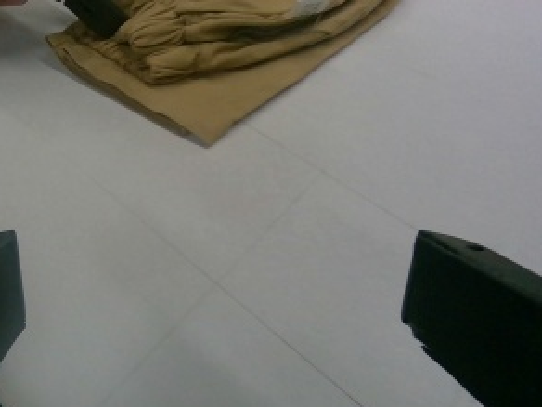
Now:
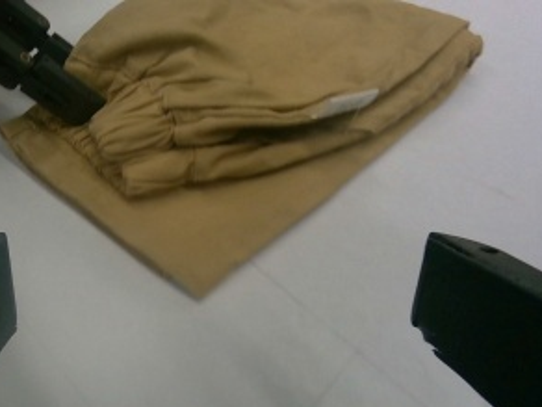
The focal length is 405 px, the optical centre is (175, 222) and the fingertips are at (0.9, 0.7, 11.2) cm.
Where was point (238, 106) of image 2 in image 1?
[232, 12]
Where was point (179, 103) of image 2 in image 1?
[188, 8]
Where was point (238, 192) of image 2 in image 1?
[233, 78]
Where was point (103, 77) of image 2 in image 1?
out of view
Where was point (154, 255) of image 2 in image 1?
[174, 118]
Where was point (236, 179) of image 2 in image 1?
[230, 69]
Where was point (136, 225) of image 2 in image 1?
[158, 100]
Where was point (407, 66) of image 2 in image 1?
out of view
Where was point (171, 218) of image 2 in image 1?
[184, 95]
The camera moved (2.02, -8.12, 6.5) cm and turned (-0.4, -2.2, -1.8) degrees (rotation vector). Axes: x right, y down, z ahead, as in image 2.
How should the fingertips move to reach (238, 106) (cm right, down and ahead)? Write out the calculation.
Match in image 1: (232, 12)
Lens distortion: small
Without the rotation = (232, 12) rotated by (0.4, 2.2, 1.8) degrees = (255, 9)
Parallax in y = 9 − 106 = -97 px
Pixels from centre = 9 − 222 = -213 px
Depth = (focal length × move down − pixels from centre × move ahead) / parallax = (405 × (-8.12) − (-213) × 6.5) / (-97) = (-3288.6 − (-1384.5)) / (-97) = -1904.1 / (-97) = 19.6 cm
Right of the camera = (x − centre x) × depth / focal length = (238 − 175) × 19.6 / 405 = 3.0 cm
Down from the camera = (y − centre y) × depth / focal length = (106 − 222) × 19.6 / 405 = -5.6 cm
From the fingertips = (right, down, depth) − fingertips = (3.0, -5.6, 19.6) − (0.9, 0.7, 11.2) = (2.1, -6.3, 8.4) cm
Is that point where the fingertips would close? no
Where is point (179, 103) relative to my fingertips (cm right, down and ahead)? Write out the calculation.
Match in image 1: (188, 8)
Lens distortion: small
Without the rotation = (188, 8) rotated by (0.4, 2.2, 1.8) degrees = (210, 5)
Parallax in y = 5 − 103 = -98 px
Pixels from centre = 5 − 222 = -217 px
Depth = (focal length × move down − pixels from centre × move ahead) / parallax = (405 × (-8.12) − (-217) × 6.5) / (-98) = (-3288.6 − (-1410.5)) / (-98) = -1878.1 / (-98) = 19.2 cm
Right of the camera = (x − centre x) × depth / focal length = (179 − 175) × 19.2 / 405 = 0.2 cm
Down from the camera = (y − centre y) × depth / focal length = (103 − 222) × 19.2 / 405 = -5.6 cm
From the fingertips = (right, down, depth) − fingertips = (0.2, -5.6, 19.2) − (0.9, 0.7, 11.2) = (-0.7, -6.3, 8.0) cm
Is that point where the fingertips would close? no
